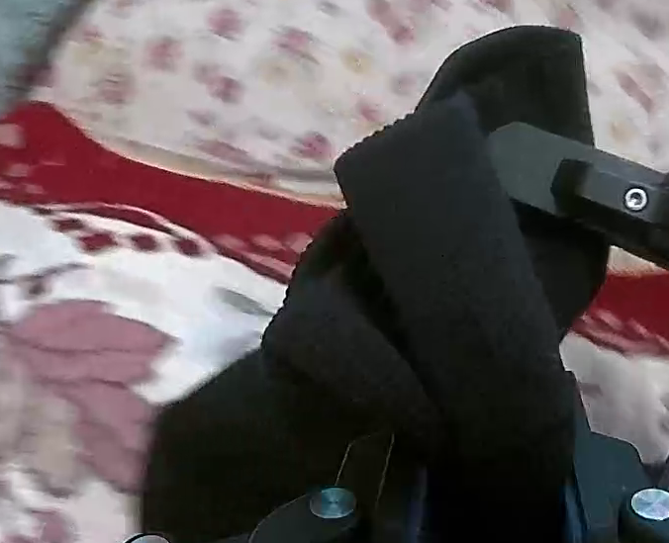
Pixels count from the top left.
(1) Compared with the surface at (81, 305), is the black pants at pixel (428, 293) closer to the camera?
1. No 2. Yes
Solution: 2
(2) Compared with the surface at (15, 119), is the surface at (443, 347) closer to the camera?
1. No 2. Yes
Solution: 2
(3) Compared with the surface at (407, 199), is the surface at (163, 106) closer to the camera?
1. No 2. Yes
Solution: 1
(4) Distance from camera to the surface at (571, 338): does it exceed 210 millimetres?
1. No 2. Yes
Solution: 2
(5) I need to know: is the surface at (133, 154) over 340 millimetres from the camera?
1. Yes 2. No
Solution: 1
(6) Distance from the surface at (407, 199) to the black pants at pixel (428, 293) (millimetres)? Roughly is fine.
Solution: 13 millimetres
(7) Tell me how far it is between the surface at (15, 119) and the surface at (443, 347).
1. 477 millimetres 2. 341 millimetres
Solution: 1
